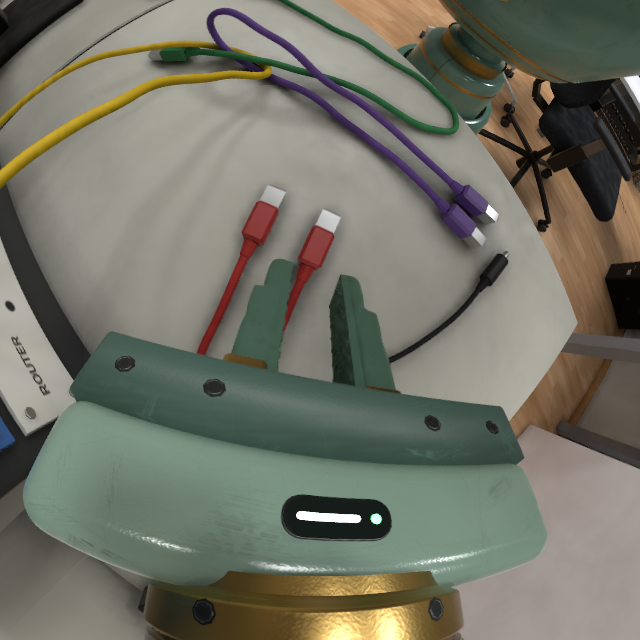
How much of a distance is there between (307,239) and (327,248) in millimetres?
13

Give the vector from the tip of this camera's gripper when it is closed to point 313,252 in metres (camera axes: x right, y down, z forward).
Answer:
(0.000, -0.020, 0.017)

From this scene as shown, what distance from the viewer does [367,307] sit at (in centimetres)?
18.8

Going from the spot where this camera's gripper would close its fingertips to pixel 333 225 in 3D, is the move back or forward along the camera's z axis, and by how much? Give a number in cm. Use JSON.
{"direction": "forward", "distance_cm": 2.1}

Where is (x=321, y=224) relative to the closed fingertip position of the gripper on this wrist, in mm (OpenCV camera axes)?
(5, -38, 19)

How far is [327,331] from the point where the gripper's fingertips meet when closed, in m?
0.042

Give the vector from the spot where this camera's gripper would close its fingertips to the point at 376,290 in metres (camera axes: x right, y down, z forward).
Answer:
(0.040, -0.001, 0.037)

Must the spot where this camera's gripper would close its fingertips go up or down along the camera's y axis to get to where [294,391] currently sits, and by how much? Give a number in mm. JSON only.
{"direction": "down", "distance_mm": 33}

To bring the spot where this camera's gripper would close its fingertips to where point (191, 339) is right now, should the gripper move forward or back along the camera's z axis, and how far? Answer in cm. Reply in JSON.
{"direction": "forward", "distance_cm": 1.8}

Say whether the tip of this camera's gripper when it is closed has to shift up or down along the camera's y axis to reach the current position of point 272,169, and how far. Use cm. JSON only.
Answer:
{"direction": "up", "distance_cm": 7.8}

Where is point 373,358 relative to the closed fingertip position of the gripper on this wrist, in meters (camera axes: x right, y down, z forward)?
(0.022, 0.031, -0.052)

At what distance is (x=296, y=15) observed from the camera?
170 millimetres

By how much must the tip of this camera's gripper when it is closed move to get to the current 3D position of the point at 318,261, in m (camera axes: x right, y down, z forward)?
(0.003, -0.015, 0.018)

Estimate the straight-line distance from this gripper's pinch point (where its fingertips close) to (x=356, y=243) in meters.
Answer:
0.053

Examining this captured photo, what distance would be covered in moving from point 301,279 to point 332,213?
0.044 m

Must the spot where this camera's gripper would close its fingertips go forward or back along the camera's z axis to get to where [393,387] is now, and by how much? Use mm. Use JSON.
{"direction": "back", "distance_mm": 60}

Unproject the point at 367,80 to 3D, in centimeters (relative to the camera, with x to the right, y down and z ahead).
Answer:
(3.7, -18.8, 18.3)

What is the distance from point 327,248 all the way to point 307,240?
12mm

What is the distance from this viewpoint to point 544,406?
1.295 metres

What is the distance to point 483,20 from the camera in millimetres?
196
